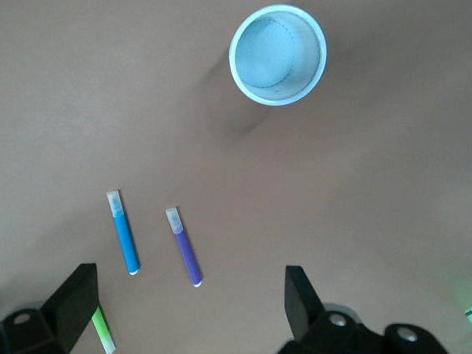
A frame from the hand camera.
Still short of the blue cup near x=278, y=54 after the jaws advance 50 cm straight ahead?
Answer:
No.
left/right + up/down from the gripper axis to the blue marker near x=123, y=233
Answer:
12 cm to the left; 8 cm down.
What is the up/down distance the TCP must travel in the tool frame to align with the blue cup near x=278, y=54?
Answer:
15 cm up.
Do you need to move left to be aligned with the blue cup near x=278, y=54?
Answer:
No.
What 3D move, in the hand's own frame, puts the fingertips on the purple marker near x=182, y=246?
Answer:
3 cm to the left; 10 cm down; 29 cm forward.
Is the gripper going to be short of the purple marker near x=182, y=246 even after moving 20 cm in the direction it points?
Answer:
Yes.
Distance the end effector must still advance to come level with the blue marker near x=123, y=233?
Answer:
28 cm.
